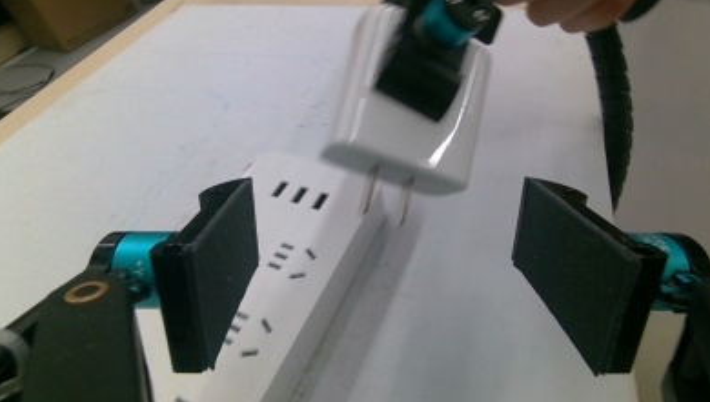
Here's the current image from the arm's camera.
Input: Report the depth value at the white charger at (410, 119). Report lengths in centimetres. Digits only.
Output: 15.4
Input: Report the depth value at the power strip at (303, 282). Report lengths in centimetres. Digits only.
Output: 19.2
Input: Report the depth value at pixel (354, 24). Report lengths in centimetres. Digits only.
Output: 43.9
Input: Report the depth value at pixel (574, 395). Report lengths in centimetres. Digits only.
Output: 17.3
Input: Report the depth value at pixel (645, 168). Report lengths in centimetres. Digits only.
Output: 100.5
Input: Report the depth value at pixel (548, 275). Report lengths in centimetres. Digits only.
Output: 9.5
